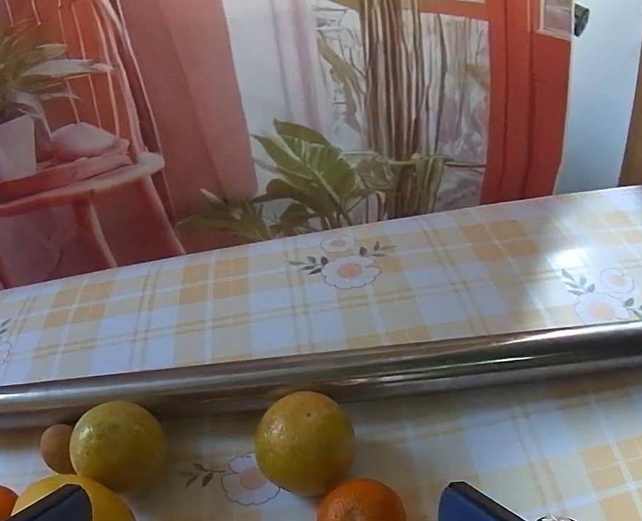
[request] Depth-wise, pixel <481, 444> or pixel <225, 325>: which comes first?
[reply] That would be pixel <481, 444>.
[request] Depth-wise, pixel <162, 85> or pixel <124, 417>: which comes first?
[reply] That would be pixel <124, 417>.
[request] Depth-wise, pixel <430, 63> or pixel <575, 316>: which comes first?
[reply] That would be pixel <575, 316>.
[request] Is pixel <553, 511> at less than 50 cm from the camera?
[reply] Yes
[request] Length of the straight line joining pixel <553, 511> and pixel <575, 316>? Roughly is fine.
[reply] Around 14 cm.
